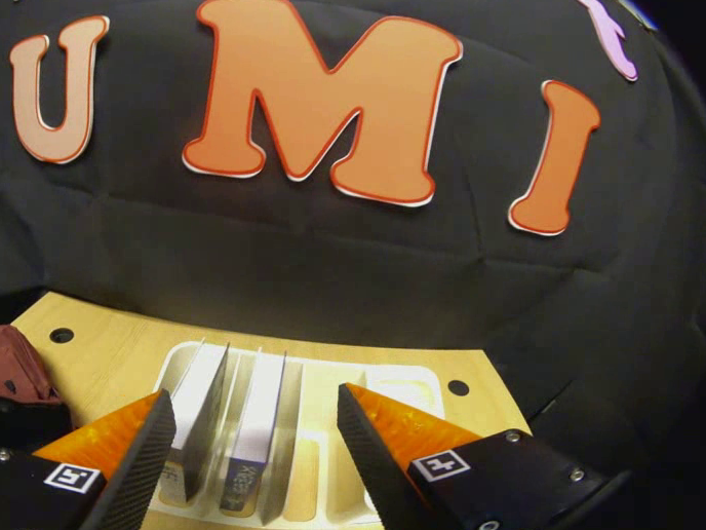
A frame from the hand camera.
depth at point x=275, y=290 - 56.4 cm.
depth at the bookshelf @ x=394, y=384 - 39.7 cm.
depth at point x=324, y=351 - 67.1 cm.
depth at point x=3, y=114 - 29.3 cm.
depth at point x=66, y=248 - 46.3 cm.
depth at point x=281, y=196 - 44.6 cm.
